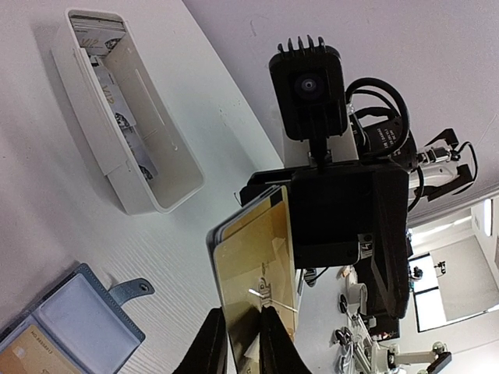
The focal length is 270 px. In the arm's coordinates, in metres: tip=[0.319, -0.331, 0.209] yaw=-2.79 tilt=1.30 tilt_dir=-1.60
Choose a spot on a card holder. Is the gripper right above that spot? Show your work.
Card holder: at (80, 317)
Going straight down, the gripper lands at: (241, 319)
Gap right in the image: about 0.007 m, after correcting for the viewing angle (in raw pixels, the point is left of the landing spot)
Gap up in the image: about 0.005 m
Image right, in the arm's axes = (cos(yaw), sin(yaw)) = (cos(-2.79), sin(-2.79)) = (-0.939, -0.344)
Image up, in the arm's axes = (-sin(yaw), cos(yaw)) = (0.344, -0.939)
Move = gap right * image right + gap up * image up = 0.007 * (-0.939, -0.344) + 0.005 * (0.344, -0.939) = (-0.005, -0.007) m
Target = tip + move = (0.319, -0.331) + (-0.005, -0.007) = (0.314, -0.338) m
Distance to move = sqrt((-0.005)^2 + (-0.007)^2) = 0.009 m
Lined up (within 0.02 m)? 0.009 < 0.02, so yes
